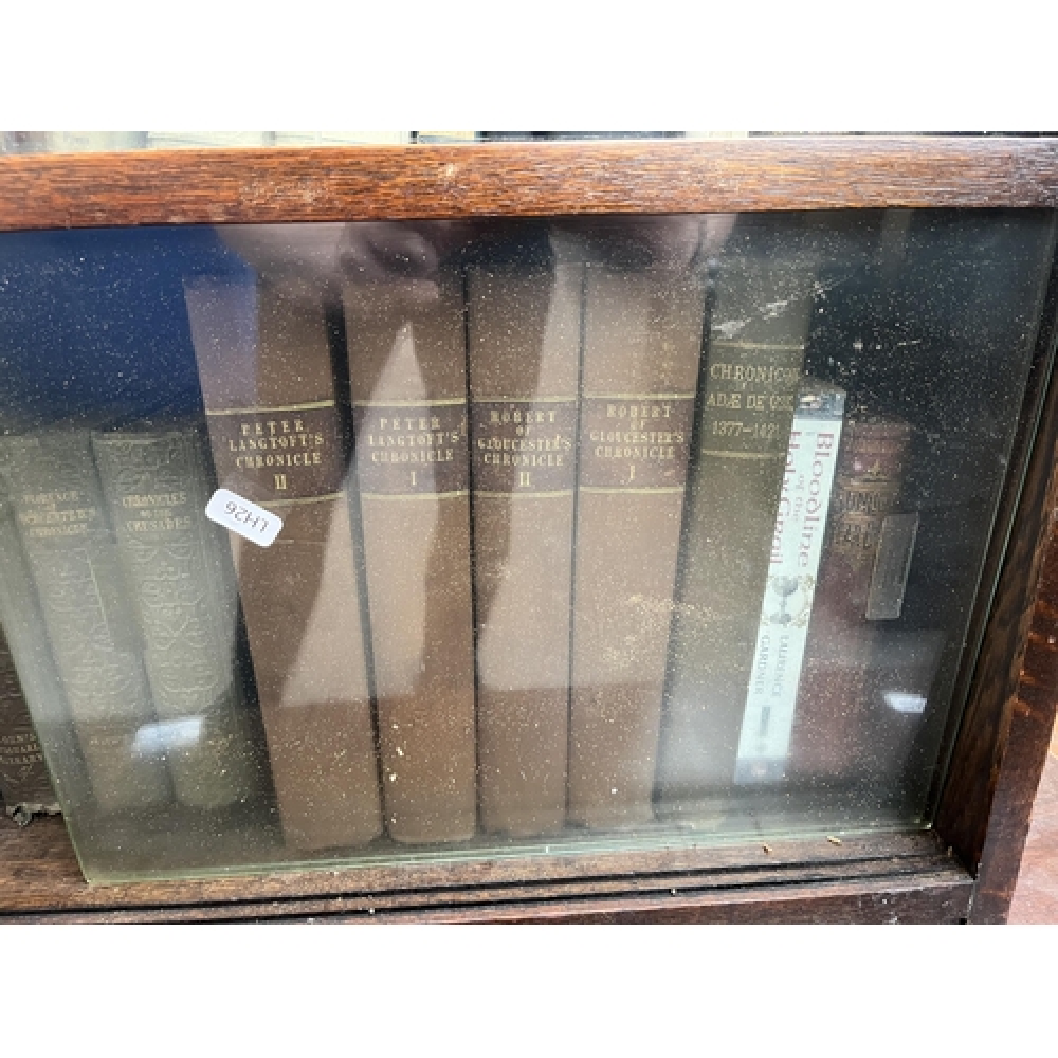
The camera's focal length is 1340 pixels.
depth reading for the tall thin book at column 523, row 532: 568 mm
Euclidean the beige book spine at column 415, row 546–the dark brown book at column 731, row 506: 136 mm
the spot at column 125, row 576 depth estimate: 574 mm
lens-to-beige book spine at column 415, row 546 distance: 565 mm
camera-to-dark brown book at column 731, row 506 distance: 573 mm
